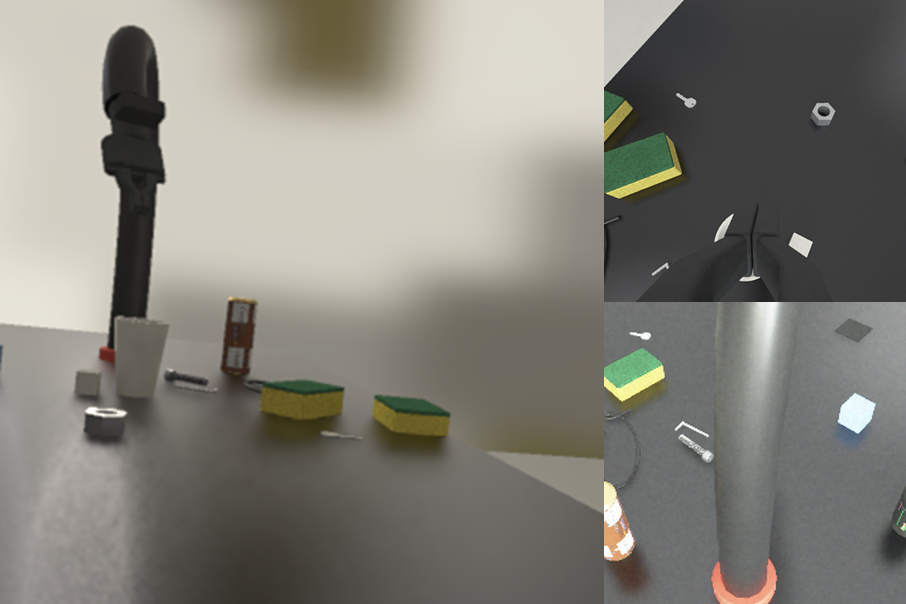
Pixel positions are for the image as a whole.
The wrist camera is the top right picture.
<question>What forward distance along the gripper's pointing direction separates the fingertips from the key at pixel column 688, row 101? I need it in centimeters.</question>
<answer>34.7 cm in the pointing direction.</answer>
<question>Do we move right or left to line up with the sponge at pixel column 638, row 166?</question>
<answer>Left.</answer>
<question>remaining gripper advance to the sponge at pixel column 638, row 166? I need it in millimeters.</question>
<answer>221 mm more.</answer>
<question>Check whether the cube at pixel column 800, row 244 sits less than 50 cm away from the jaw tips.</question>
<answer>yes</answer>
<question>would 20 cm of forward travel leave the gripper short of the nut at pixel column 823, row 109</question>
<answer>yes</answer>
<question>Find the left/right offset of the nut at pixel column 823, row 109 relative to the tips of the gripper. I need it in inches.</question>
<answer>For the nut at pixel column 823, row 109: 3.6 in to the right.</answer>
